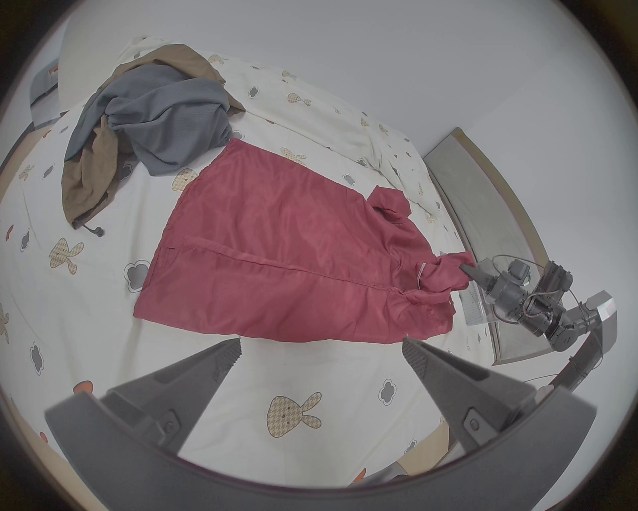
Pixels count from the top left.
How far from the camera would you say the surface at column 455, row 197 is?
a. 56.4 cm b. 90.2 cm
b
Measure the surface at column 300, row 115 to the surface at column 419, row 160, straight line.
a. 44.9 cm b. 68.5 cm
b
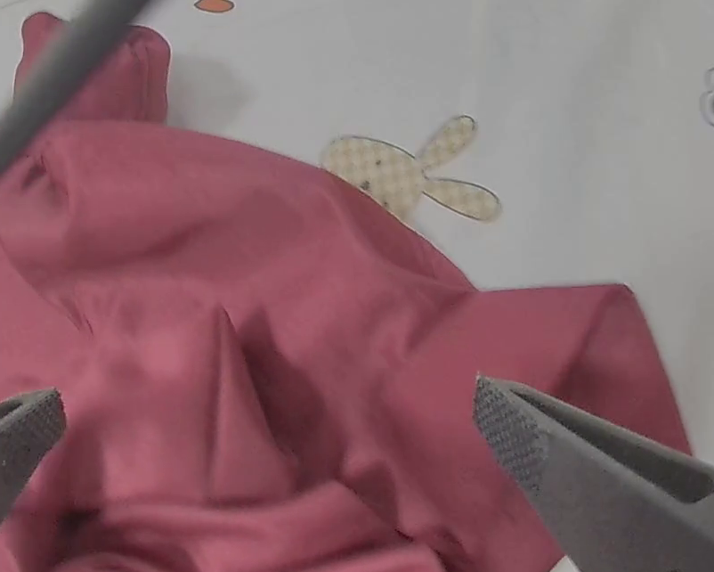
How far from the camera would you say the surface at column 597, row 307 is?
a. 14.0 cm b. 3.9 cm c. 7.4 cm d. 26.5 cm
a
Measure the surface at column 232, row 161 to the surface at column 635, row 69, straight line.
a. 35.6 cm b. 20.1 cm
b
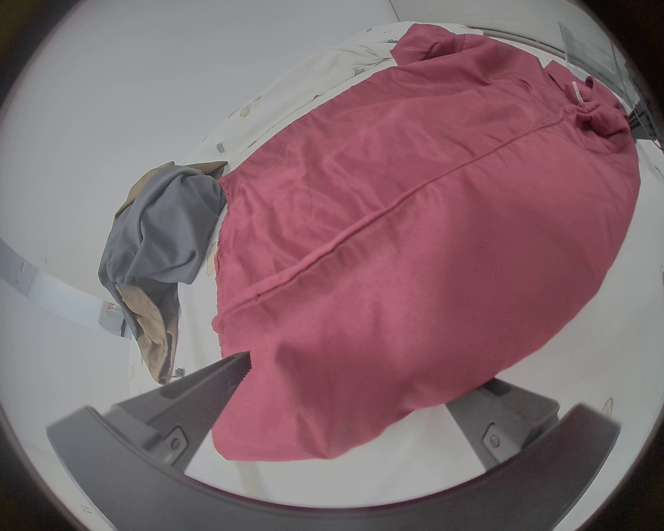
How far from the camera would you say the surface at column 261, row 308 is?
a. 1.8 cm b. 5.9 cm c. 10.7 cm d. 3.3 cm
c
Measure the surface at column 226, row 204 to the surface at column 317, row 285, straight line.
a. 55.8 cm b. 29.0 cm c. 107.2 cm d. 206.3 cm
b
